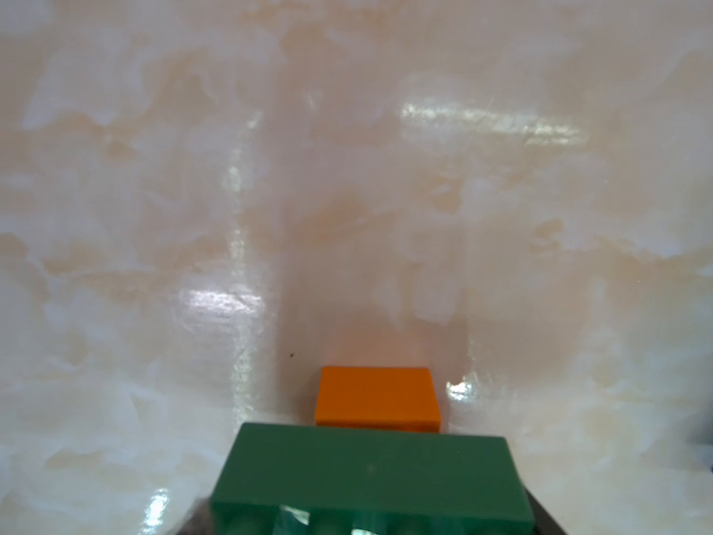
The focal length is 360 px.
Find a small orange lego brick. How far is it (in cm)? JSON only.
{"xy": [367, 397], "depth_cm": 9.5}
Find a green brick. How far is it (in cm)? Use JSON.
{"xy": [403, 509], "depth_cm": 6.6}
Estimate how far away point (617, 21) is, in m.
0.07
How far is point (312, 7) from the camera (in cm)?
7.3
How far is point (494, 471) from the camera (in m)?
0.07
